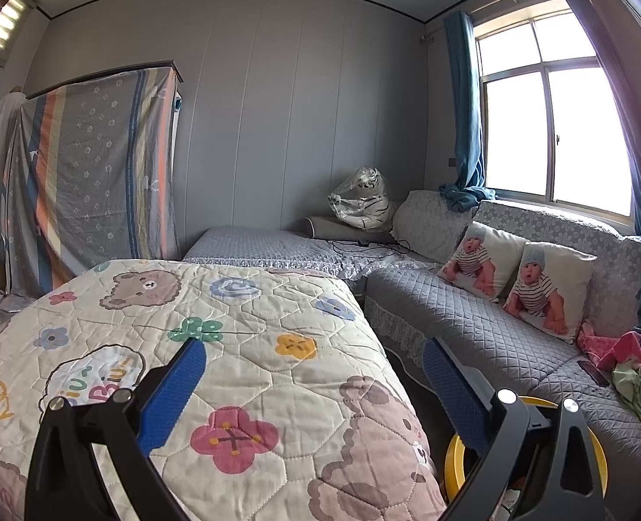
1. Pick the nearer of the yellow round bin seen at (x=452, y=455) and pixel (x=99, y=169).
I'd say the yellow round bin seen at (x=452, y=455).
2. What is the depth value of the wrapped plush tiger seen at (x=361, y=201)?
I'd estimate 2.06 m.
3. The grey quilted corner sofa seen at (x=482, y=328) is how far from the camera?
The camera is 0.73 m from the grey quilted corner sofa seen at (x=482, y=328).
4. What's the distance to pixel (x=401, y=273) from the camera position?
Around 1.28 m.
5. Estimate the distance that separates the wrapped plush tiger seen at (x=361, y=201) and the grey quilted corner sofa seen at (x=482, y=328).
It comes to 1.50 m.
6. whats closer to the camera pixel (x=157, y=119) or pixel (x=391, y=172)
Looks like pixel (x=157, y=119).
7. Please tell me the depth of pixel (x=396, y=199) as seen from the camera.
2.23 m, roughly.
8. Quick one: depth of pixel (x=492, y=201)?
Around 1.38 m.
